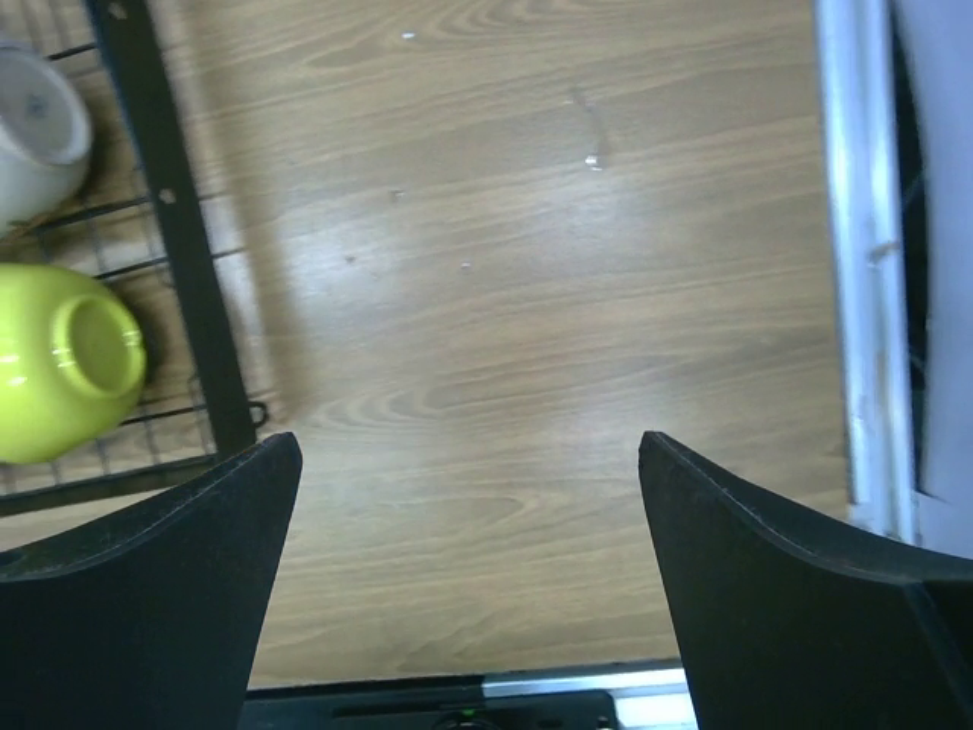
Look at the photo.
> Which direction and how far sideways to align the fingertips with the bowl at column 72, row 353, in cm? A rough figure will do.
About 21 cm left.
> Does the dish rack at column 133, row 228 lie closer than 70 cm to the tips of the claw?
Yes
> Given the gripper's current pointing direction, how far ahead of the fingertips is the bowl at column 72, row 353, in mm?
119 mm forward.
